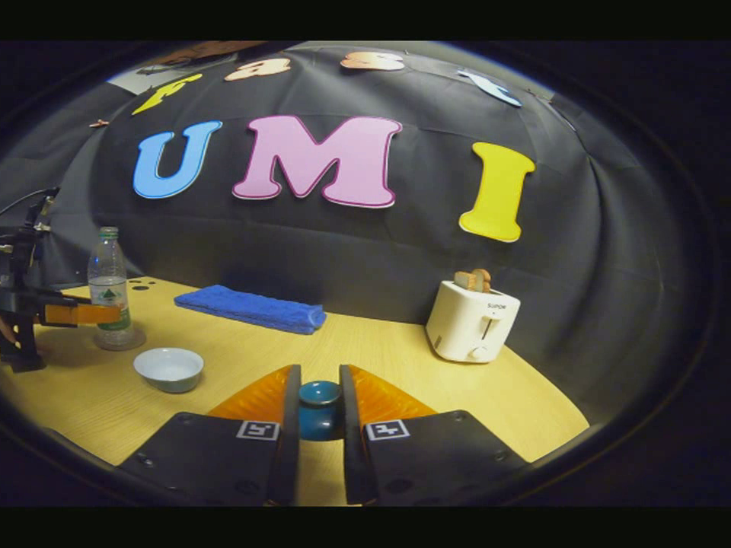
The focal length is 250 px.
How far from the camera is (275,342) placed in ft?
1.267

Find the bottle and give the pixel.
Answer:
(109, 285)

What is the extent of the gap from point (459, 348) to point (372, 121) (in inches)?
22.11

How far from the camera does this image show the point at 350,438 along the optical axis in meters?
0.068

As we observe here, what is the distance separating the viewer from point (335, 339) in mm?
444

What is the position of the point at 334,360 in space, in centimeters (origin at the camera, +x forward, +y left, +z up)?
(35.9, 4.5, -15.5)

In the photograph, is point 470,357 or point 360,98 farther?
point 360,98

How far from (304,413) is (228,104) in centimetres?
80.5

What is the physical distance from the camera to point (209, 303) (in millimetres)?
449

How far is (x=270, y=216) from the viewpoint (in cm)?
51.0

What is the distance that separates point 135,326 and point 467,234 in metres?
0.702

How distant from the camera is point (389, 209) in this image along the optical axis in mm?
500

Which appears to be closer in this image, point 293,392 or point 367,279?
point 293,392

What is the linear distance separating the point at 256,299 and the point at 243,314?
0.098 m

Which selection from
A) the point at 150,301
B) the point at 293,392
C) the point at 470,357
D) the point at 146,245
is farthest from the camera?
the point at 146,245

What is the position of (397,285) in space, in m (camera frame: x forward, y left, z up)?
(0.548, -0.074, -0.028)

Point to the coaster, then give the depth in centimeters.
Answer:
(119, 338), 20.9 centimeters

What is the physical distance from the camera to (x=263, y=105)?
0.459 m

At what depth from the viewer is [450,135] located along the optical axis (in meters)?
0.466

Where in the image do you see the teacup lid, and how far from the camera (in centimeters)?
(320, 392), 10.9 centimeters
